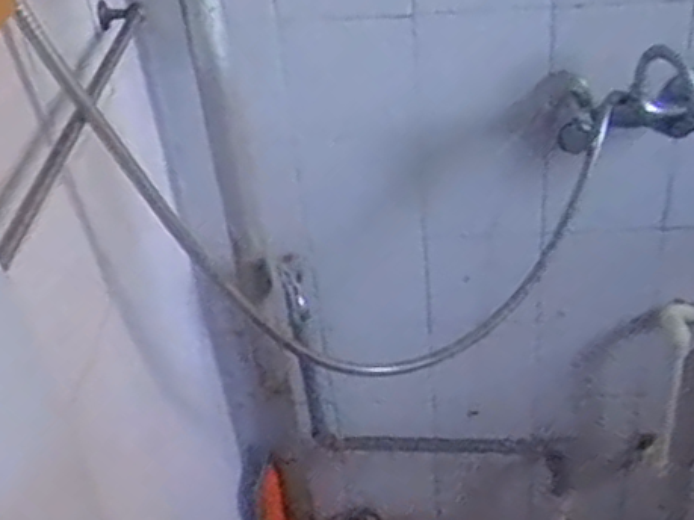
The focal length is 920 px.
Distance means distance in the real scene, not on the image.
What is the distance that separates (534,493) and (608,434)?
16.1 cm

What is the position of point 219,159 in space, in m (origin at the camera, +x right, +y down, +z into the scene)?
(-0.145, -0.114, 1.048)

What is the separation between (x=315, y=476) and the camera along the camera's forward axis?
4.454 feet

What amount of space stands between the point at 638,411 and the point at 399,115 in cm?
58.5

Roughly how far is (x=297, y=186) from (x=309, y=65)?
15.9 cm

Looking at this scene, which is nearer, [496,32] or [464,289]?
[496,32]

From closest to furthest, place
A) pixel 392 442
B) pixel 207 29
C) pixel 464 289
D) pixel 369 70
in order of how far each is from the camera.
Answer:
pixel 207 29
pixel 369 70
pixel 464 289
pixel 392 442

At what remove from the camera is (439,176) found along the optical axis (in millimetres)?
1125

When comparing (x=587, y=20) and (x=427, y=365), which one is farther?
(x=427, y=365)

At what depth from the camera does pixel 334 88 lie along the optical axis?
1.05 m

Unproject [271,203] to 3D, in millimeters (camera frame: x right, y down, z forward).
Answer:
(-93, -69, 1127)

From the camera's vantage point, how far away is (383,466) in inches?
53.99

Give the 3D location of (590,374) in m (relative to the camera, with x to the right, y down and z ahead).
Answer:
(0.340, 0.160, 1.273)

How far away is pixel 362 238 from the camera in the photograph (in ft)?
3.85

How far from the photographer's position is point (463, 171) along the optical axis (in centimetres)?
111.7

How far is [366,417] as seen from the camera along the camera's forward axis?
51.34 inches

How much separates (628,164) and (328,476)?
63.9cm

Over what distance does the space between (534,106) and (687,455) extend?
63.8cm

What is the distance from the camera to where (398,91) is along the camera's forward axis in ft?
3.44

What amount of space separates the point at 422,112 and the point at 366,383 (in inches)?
15.57

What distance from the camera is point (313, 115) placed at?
3.548ft

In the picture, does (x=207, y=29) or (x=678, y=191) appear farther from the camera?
(x=678, y=191)

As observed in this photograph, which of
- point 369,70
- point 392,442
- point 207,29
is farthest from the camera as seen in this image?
point 392,442
